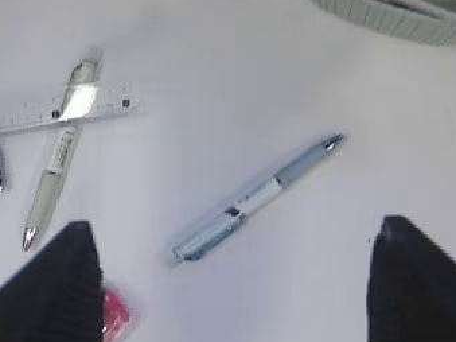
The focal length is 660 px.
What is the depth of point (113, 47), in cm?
48.2
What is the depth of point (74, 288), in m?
0.100
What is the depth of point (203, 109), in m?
0.465
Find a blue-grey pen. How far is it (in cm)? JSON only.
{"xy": [233, 217], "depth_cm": 43.5}
